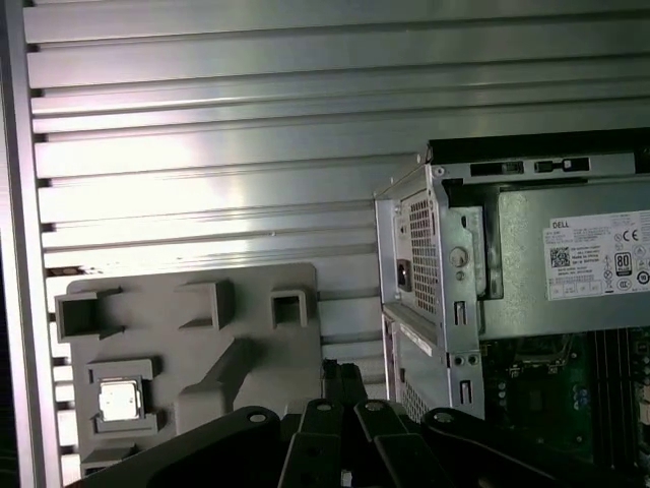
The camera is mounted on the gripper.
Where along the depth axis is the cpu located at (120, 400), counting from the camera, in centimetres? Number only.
33.9

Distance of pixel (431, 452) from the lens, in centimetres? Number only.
8.7

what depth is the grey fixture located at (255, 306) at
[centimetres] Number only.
35.6

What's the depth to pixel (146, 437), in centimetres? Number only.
35.3

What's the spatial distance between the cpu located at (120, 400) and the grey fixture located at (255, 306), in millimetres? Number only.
138

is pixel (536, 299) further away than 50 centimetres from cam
No

